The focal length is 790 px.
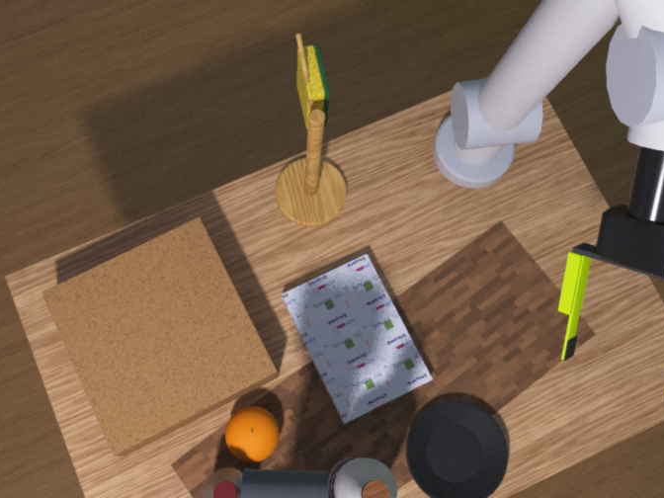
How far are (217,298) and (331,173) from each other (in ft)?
0.93

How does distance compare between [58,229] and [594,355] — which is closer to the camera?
[594,355]

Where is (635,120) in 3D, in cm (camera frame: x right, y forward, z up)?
(27.2, 71.8, 11.6)

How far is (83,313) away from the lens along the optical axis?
3.593ft

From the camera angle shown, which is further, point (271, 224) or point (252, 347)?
point (271, 224)

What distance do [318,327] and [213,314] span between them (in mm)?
162

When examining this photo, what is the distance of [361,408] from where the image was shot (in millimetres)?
1143

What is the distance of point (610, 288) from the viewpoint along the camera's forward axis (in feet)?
4.05

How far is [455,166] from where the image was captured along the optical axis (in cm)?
123.6

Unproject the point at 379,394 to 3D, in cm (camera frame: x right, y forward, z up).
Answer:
(6.9, 114.9, -21.2)

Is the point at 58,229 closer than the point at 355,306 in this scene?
No

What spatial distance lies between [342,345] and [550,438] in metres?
0.34

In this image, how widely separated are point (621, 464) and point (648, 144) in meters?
1.54

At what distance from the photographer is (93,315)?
3.593 feet

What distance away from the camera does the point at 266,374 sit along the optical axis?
3.567 ft

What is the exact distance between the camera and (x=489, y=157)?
1212mm

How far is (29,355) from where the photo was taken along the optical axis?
2.04 meters
